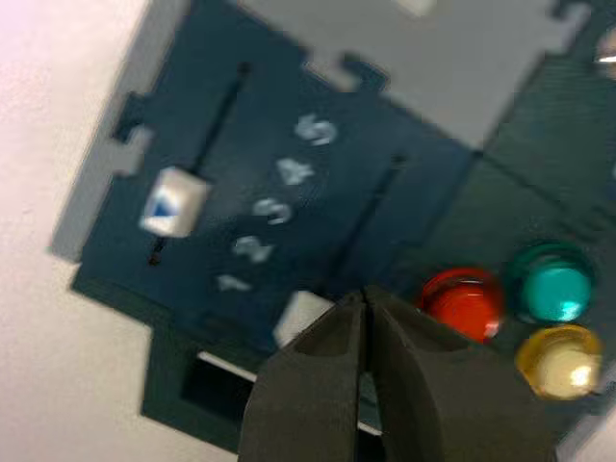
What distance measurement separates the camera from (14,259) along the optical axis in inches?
5.90

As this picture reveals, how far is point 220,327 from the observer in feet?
0.500

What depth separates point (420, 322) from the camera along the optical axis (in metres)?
0.101

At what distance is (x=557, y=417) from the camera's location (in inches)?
6.37

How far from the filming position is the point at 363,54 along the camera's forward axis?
12.7 cm

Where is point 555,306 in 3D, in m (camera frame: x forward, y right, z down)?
(0.138, 0.086, 0.026)

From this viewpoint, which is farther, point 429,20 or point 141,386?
point 141,386

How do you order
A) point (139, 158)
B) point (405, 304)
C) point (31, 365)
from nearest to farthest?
point (405, 304), point (139, 158), point (31, 365)

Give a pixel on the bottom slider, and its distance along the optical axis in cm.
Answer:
[299, 316], 14.4 cm

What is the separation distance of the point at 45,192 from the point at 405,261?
0.123 m

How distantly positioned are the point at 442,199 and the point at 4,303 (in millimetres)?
158

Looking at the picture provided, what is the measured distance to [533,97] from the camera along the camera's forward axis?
129 millimetres

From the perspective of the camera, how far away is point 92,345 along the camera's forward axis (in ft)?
0.520

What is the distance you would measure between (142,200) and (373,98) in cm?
8.1

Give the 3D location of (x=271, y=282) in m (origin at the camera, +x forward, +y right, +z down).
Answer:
(0.147, -0.012, 0.018)

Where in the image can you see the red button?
(464, 302)

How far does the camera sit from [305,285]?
0.484 ft
